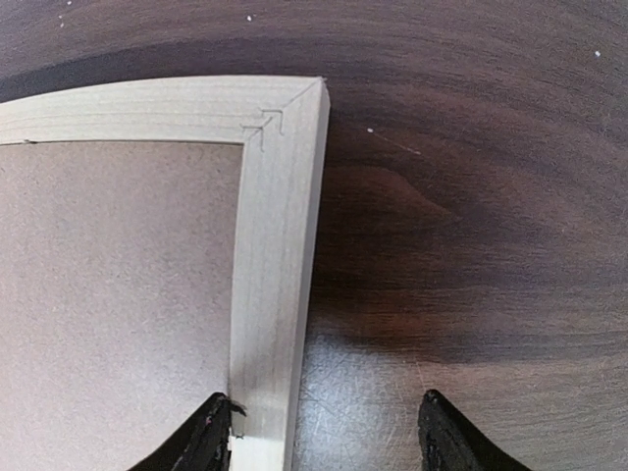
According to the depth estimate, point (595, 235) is 0.095m from the camera.
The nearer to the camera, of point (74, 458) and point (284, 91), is point (284, 91).
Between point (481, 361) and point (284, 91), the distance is 0.110m.
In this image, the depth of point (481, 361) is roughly 0.105m.
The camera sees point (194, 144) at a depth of 0.087m.
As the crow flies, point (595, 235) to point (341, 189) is 0.098m.
